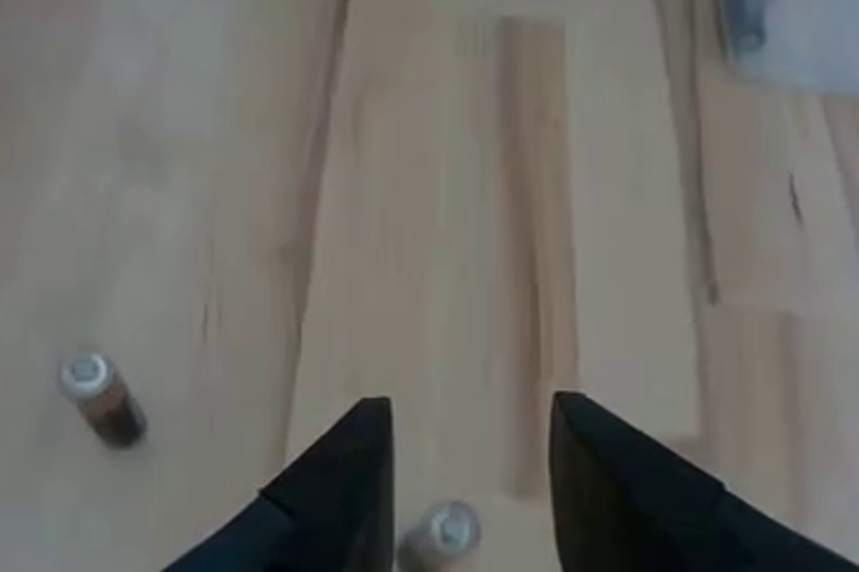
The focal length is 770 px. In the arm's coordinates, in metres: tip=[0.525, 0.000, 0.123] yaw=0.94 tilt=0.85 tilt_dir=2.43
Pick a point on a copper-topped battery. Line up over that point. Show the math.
Copper-topped battery: at (90, 380)
Going straight down, the gripper lands at: (375, 568)
Gap right in the picture: about -0.074 m
Gap up in the picture: about 0.034 m
Picture right, in the arm's axes = (cos(yaw), sin(yaw)) = (cos(0.94), sin(0.94)) = (0.590, 0.808)
Picture up, in the arm's axes = (-sin(yaw), cos(yaw)) = (-0.808, 0.590)
Move = gap right * picture right + gap up * picture up = -0.074 * (0.590, 0.808) + 0.034 * (-0.808, 0.590) = (-0.071, -0.040) m
Target = tip + move = (0.525, 0.000) + (-0.071, -0.040) = (0.454, -0.040) m
Distance to move = sqrt((-0.071)^2 + (-0.040)^2) = 0.081 m
Lined up before the move (within 0.02 m)? 0.081 >= 0.02, so no
